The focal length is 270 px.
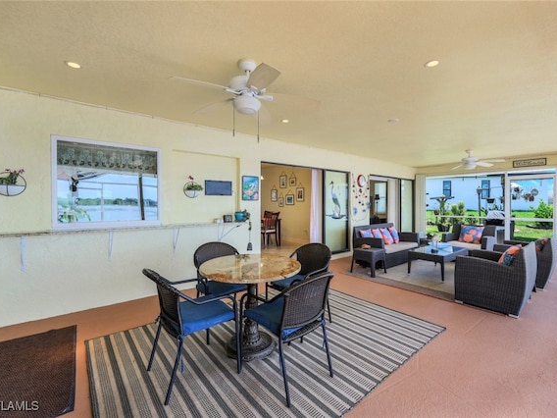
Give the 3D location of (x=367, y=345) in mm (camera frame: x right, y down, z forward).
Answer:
(841, 1292, 2482)

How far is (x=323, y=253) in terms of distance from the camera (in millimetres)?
3007

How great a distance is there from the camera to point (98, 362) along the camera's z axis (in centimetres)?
227

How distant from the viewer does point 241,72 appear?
93.0 inches

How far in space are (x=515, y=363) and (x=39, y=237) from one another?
15.8 feet

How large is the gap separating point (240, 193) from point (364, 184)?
3.65 metres

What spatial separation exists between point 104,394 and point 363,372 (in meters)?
1.91

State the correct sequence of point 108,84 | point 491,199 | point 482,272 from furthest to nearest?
point 491,199
point 482,272
point 108,84

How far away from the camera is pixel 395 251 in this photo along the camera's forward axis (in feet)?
17.4

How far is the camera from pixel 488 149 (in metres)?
5.66

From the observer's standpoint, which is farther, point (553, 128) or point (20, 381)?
point (553, 128)

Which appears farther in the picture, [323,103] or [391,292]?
[391,292]

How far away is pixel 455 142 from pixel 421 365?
445 cm

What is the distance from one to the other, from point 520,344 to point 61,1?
4.41 m

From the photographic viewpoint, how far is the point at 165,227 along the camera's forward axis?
12.4 feet

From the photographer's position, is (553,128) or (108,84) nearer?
(108,84)

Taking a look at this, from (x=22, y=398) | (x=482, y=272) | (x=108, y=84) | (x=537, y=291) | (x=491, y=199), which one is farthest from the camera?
(x=491, y=199)

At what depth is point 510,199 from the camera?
674 cm

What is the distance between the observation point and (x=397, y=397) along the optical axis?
1.81m

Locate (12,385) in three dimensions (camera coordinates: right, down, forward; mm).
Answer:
(-1957, 1296, 2007)

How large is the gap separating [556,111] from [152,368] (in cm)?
530

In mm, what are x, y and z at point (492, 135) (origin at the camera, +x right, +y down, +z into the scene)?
(3703, -1260, 4479)

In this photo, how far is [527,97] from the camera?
284cm
